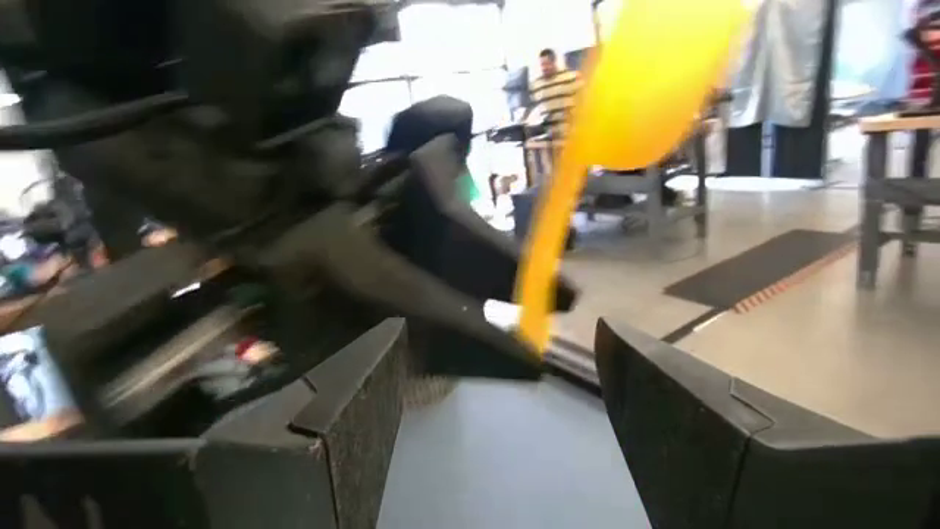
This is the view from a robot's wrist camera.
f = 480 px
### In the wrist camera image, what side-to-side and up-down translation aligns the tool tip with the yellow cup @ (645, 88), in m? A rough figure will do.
right 0.02 / up 0.06

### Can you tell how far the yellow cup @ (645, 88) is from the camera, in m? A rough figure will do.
0.09

